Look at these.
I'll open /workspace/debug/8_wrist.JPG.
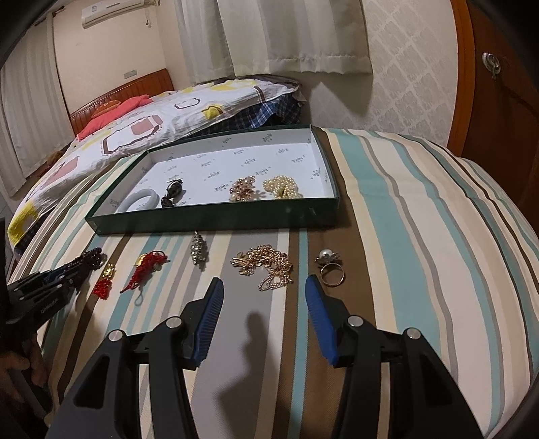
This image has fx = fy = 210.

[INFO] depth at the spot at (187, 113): 69 centimetres
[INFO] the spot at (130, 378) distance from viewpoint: 4 centimetres
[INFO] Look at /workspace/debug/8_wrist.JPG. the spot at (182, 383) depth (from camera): 4 centimetres
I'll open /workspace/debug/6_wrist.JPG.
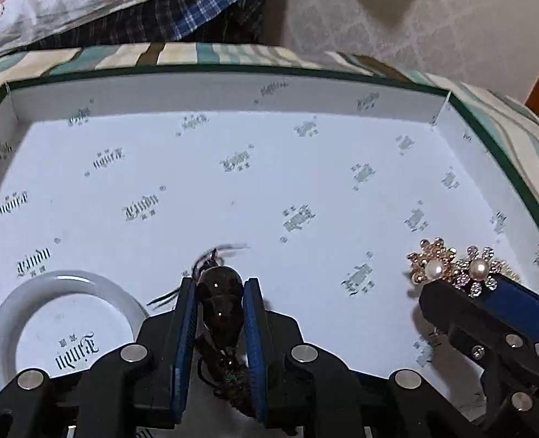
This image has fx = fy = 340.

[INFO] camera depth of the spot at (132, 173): 17 centimetres
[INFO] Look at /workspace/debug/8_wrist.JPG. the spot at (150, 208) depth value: 25 centimetres
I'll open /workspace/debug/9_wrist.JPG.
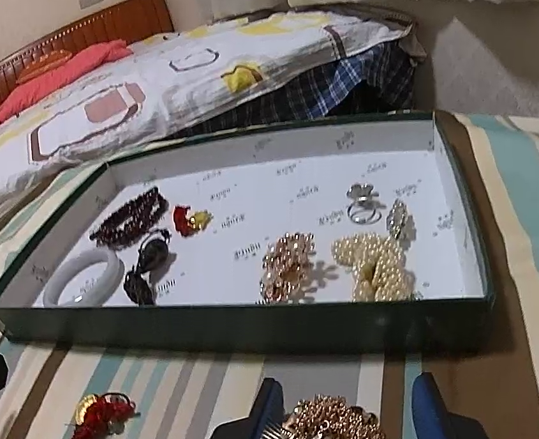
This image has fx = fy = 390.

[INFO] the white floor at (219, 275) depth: 24 centimetres
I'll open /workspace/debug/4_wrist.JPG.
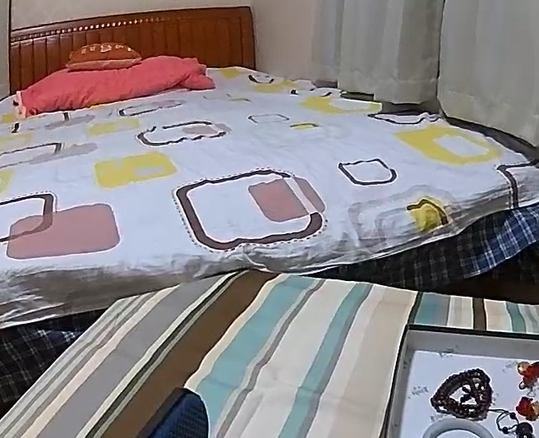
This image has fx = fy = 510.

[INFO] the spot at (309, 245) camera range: 87 centimetres
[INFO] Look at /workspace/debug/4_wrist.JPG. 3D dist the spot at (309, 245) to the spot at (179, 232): 22 centimetres
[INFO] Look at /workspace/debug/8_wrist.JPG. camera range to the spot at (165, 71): 185 centimetres
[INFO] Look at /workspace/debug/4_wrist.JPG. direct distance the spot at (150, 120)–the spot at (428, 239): 105 centimetres
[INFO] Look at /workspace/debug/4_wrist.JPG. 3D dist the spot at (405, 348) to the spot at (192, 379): 24 centimetres
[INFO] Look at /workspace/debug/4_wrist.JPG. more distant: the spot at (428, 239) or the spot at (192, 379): The spot at (428, 239)
